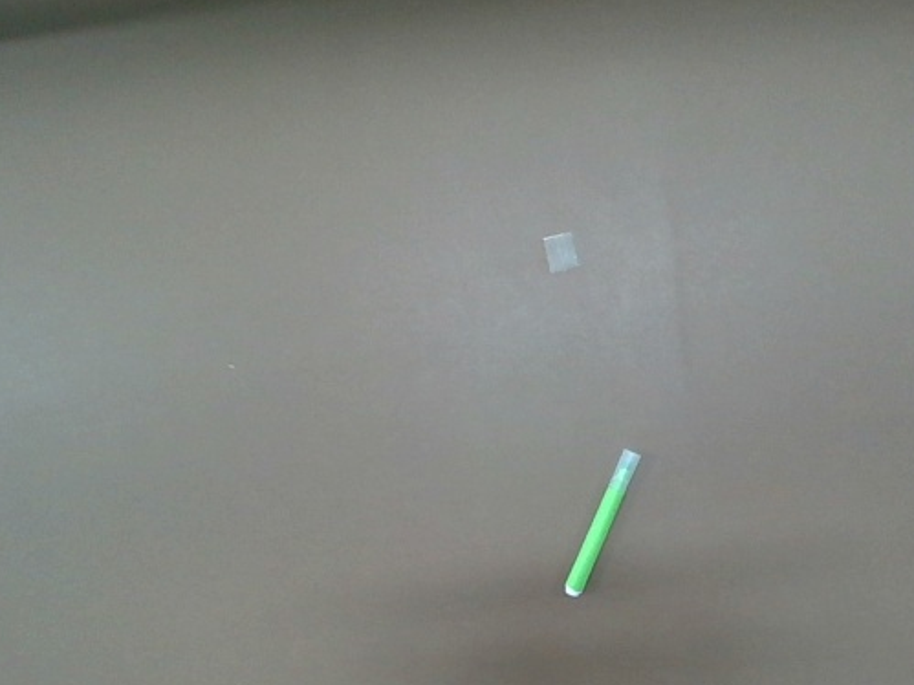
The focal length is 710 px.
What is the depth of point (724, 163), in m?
0.573
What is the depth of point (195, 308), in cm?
61.4
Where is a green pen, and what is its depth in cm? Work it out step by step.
Location: (601, 521)
Edges: (570, 596), (632, 452)
Size in pixels = √((632 - 570)² + (596 - 452)²) = 157 px
True size ≈ 13.3 cm
Depth = focal length · true size / size in pixels = 710 · 13.3 / 157 = 60.1 cm
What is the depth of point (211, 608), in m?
0.631
